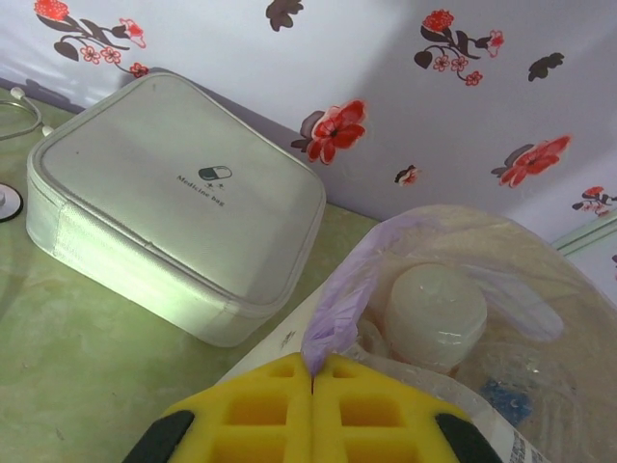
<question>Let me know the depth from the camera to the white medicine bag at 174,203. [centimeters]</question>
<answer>35.2 centimeters</answer>
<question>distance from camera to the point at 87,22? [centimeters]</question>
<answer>39.4 centimeters</answer>
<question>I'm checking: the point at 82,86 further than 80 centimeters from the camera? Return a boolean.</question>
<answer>False</answer>
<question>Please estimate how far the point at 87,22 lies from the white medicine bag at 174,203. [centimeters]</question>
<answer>22.5 centimeters</answer>
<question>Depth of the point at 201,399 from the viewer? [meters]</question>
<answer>0.068 meters</answer>
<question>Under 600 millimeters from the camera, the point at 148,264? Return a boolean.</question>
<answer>True</answer>
